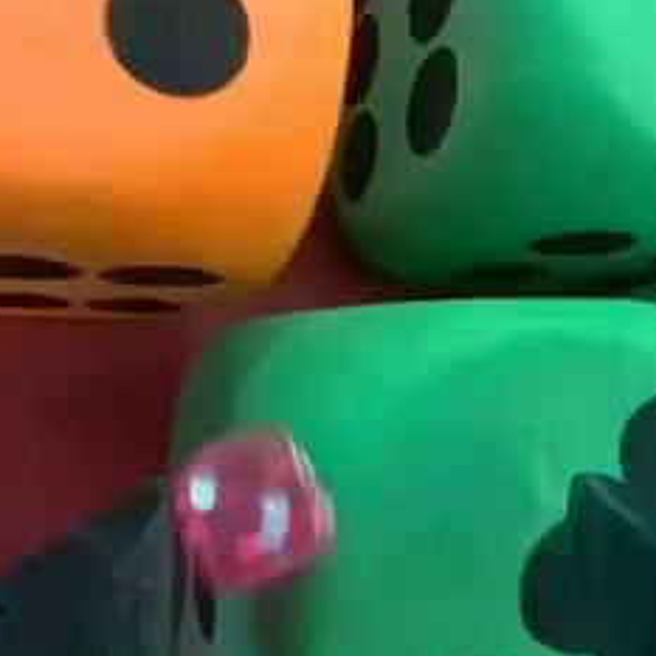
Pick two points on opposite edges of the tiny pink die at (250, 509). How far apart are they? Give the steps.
Actual span ≈ 1.8 cm
Edges: (222, 439), (279, 583)
Apparent span = √((279 - 222)² + (583 - 439)²) = 155 px
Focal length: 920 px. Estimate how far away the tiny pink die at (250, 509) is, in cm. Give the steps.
Depth = focal length · actual span / apparent span = 920 · 1.8 / 155 = 10.7 cm
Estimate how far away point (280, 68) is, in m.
0.109
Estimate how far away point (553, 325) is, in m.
0.117
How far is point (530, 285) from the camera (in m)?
0.172
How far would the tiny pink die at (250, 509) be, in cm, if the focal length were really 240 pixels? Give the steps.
Depth = focal length · actual span / apparent span = 240 · 1.8 / 155 = 2.8 cm
